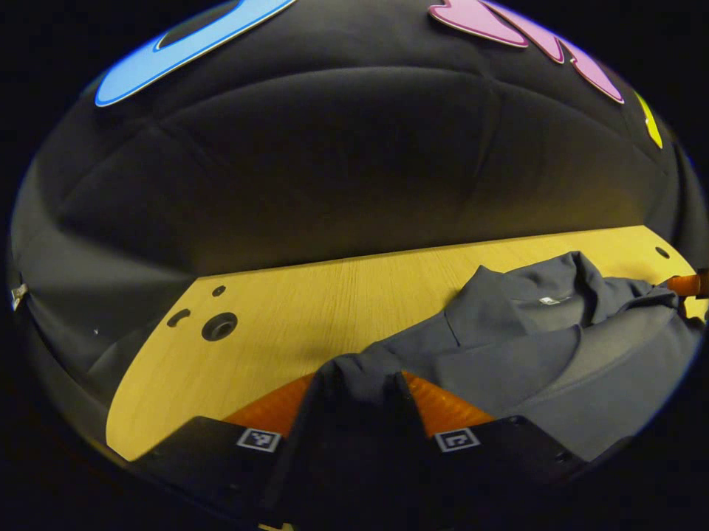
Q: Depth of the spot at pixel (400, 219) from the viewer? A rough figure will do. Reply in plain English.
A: 11in, roughly.
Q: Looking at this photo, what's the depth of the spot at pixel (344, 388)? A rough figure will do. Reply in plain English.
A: It's roughly 6in from the lens.
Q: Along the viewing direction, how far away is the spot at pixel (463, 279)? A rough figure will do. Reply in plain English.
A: 10in.
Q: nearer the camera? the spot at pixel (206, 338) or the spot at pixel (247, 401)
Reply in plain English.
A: the spot at pixel (247, 401)
